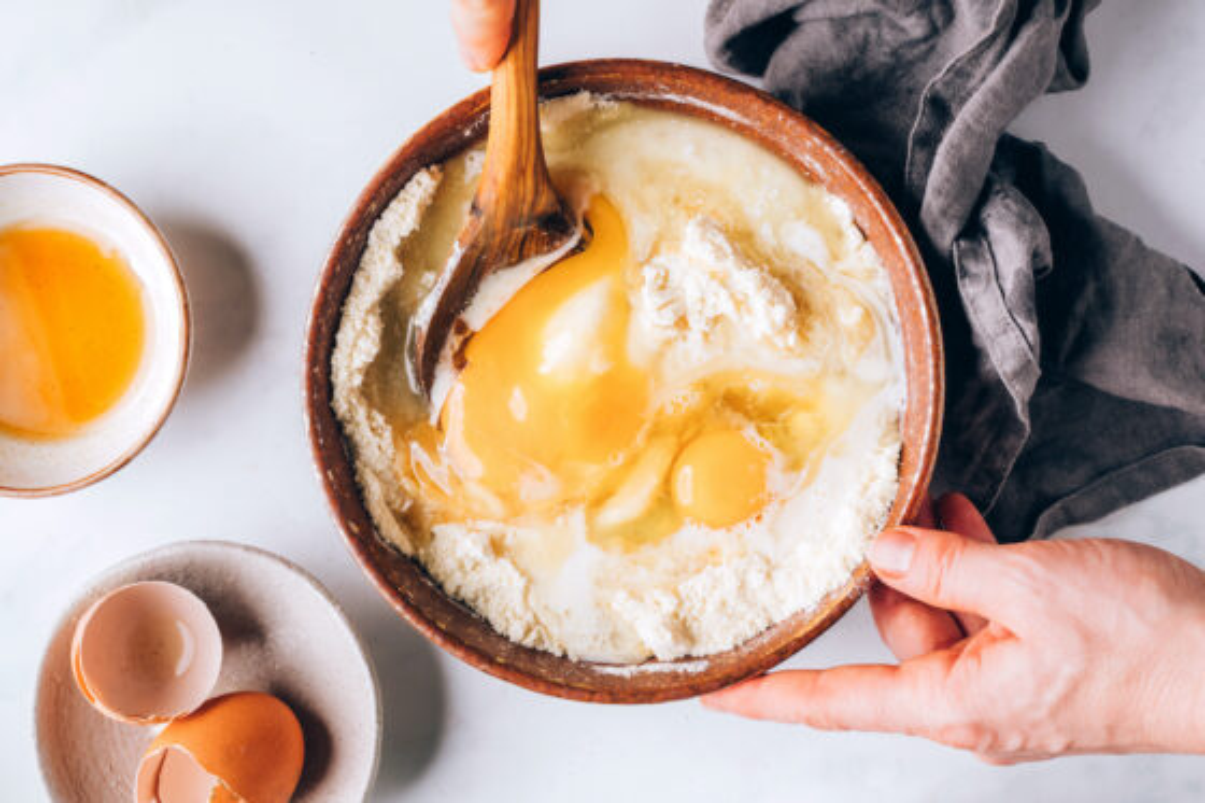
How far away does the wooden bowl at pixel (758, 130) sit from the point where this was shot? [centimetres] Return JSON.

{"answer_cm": 44}

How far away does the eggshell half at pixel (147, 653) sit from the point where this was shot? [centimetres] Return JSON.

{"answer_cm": 46}

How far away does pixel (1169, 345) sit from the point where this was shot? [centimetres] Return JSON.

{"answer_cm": 45}

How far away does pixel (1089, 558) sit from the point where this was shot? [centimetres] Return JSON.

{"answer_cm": 41}

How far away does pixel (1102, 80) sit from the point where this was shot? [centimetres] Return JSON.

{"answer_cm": 48}

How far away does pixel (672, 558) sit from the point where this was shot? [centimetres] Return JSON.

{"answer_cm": 45}

